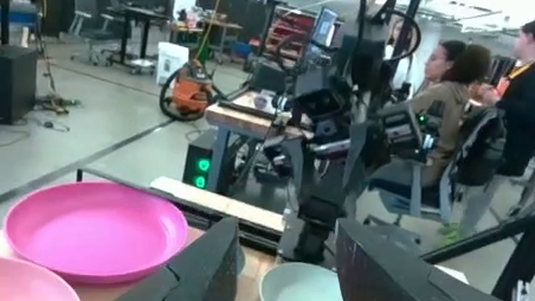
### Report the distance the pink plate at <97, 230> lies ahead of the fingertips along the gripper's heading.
306 mm.

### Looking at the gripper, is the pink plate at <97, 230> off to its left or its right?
Left.

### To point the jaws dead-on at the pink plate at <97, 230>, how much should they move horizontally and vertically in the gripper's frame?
Left by 201 mm, then down by 169 mm.

